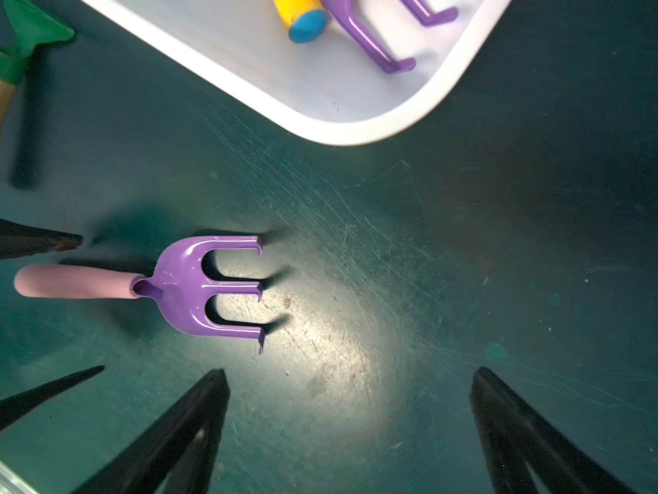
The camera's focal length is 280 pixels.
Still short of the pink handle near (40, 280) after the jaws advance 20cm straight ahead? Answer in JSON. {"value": false}
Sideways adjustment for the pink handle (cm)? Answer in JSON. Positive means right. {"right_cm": -23.3}
